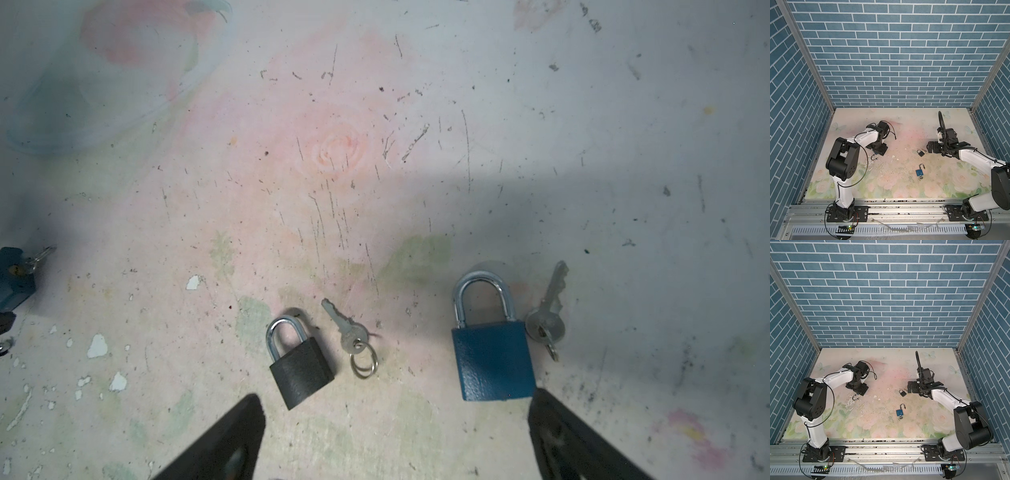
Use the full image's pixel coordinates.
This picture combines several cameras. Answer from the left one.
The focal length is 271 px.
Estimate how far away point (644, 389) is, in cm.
13.7
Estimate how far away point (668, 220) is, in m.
0.14
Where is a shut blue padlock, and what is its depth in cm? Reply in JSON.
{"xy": [491, 361], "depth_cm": 14.1}
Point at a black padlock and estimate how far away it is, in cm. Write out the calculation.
Position in the image: (301, 365)
Edges: (271, 370), (319, 346)
Size in the image = sqrt((319 - 271)**2 + (370 - 346)**2) = 54 px
Actual size ~ 3.3 cm
Depth = focal length * actual size / size in the image = 271 * 3.3 / 54 = 16.6 cm
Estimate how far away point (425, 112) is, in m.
0.18
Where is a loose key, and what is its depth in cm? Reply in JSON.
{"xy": [348, 332], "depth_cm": 16.9}
